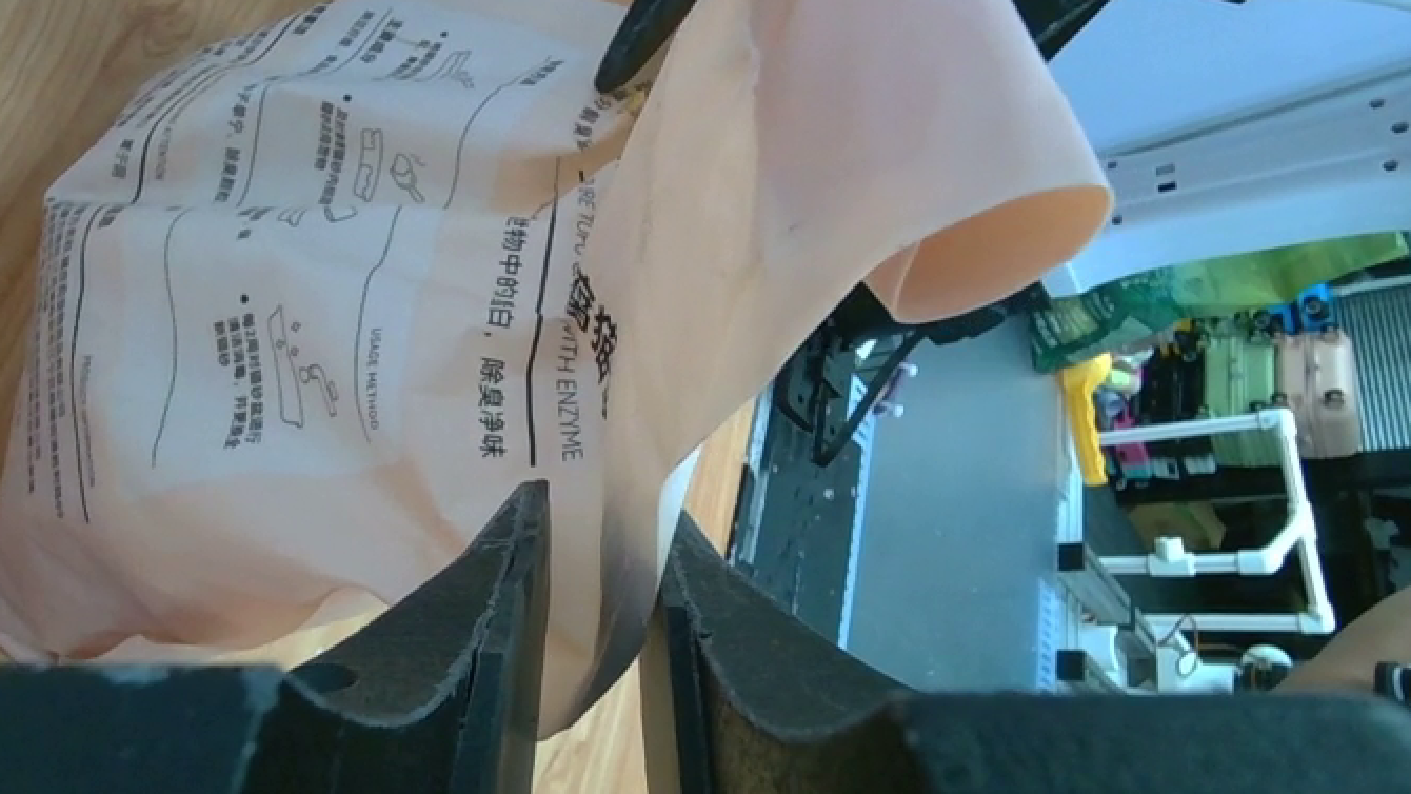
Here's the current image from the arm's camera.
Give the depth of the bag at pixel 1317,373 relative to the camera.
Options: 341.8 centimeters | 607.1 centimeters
341.8 centimeters
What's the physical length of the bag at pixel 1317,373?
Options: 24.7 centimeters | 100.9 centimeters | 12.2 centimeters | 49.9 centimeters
49.9 centimeters
